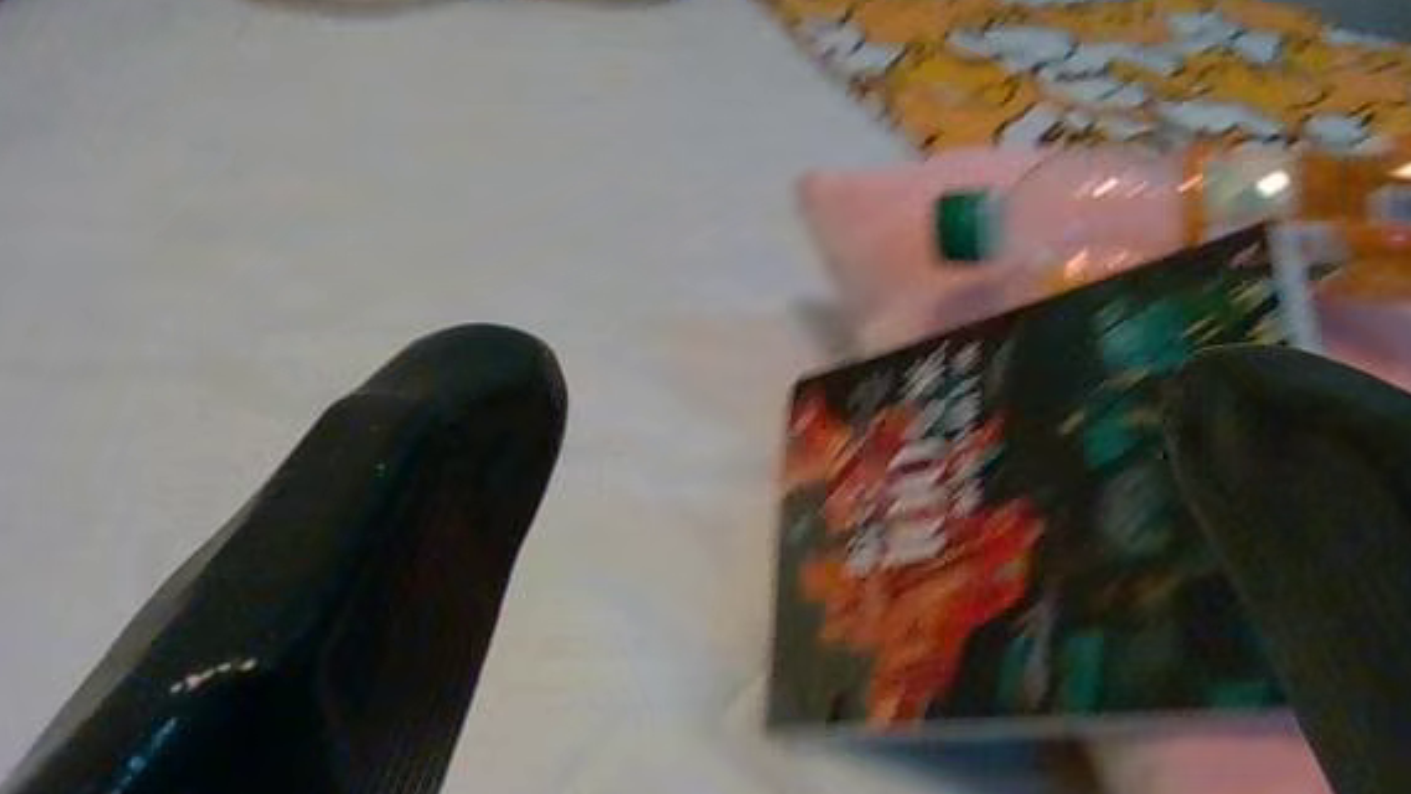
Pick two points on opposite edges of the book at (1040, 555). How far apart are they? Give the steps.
Real size ≈ 13.9 cm
Opposite edges: (1040, 301), (1040, 733)
Size in the image = 733 - 301 = 432 px
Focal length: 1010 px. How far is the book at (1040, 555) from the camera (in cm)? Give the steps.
Depth = focal length × real size / size in the image = 1010 × 13.9 / 432 = 32.5 cm
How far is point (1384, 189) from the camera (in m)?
0.31
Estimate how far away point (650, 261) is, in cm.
61.4
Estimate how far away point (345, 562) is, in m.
0.06
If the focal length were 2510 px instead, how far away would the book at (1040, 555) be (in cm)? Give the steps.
Depth = focal length × real size / size in the image = 2510 × 13.9 / 432 = 80.8 cm
